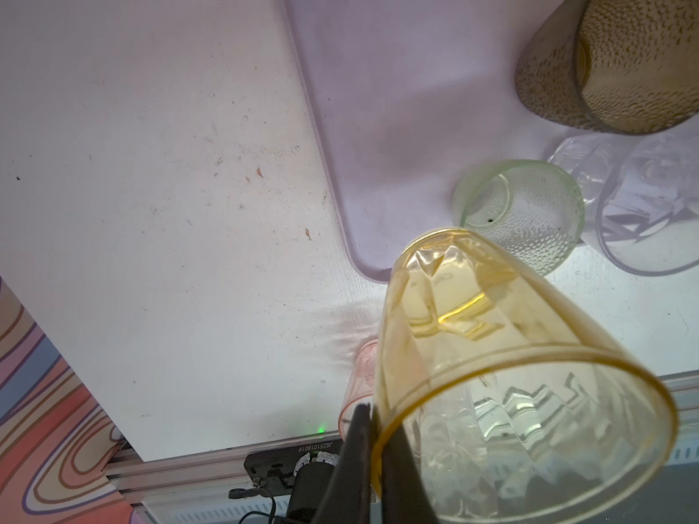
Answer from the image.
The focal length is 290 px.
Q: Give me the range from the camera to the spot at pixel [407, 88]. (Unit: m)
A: Looks like 0.219 m.
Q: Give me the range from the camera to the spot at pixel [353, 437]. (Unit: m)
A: Looks like 0.079 m.
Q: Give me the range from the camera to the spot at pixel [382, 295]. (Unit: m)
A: Looks like 0.287 m.
